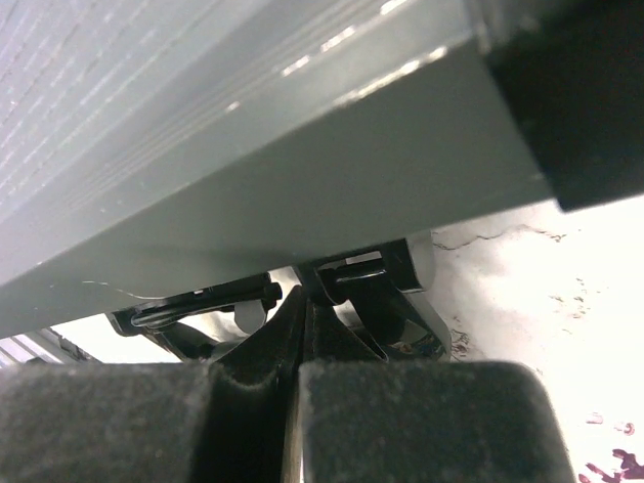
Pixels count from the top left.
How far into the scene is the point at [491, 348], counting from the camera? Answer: Approx. 131 mm.
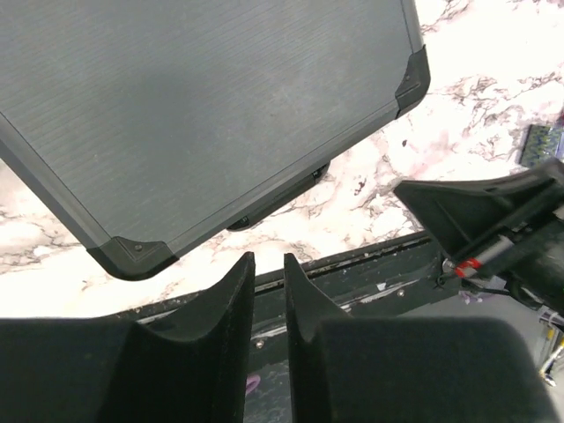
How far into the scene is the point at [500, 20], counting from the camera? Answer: Approx. 444 mm.
